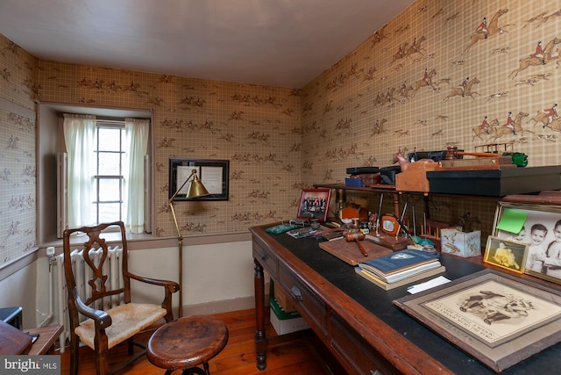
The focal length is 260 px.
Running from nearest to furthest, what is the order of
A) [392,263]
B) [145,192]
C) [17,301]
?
[392,263], [17,301], [145,192]

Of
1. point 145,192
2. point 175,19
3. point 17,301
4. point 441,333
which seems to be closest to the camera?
point 441,333

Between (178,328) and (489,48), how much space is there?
1998mm

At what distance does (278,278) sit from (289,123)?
6.16 ft

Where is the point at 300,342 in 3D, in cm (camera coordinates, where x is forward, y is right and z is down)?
(212, 16, 125)

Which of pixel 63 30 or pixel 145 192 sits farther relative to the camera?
pixel 145 192

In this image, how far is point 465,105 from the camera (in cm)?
122

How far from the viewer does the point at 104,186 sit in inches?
100

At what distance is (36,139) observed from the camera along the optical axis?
2090 millimetres

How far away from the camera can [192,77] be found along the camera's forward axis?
2486mm

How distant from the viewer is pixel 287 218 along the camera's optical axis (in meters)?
2.85

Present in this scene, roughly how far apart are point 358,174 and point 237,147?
1.46 m

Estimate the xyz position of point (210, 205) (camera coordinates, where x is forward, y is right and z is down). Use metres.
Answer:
(2.59, -0.69, 0.17)

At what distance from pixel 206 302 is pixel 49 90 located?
7.44ft

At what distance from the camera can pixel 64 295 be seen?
205cm

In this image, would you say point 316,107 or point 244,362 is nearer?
point 244,362

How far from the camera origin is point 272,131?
2.78 metres

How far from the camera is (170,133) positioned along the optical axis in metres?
2.45

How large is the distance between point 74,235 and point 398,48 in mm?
2995

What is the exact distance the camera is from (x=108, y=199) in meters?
2.55

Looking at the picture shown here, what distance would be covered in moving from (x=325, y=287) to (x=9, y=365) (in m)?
0.97

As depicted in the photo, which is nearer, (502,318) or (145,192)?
(502,318)

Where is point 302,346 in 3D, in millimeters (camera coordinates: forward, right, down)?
(2080, 178, 1262)
